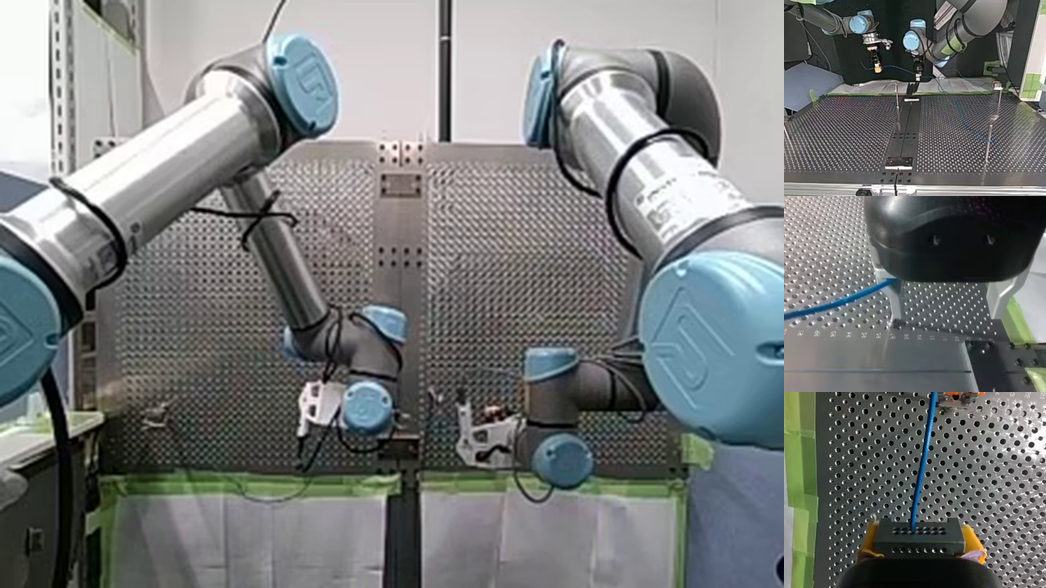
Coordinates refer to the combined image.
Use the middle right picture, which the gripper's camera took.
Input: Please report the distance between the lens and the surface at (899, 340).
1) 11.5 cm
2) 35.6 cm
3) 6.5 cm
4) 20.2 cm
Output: 2
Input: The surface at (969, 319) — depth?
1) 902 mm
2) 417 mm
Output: 2
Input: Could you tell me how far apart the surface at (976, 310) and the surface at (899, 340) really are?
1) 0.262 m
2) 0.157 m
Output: 2
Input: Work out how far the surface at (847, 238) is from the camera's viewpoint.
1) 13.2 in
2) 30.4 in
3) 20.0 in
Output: 3
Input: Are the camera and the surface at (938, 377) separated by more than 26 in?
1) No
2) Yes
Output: 1
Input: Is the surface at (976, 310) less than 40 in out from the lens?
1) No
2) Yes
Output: 2
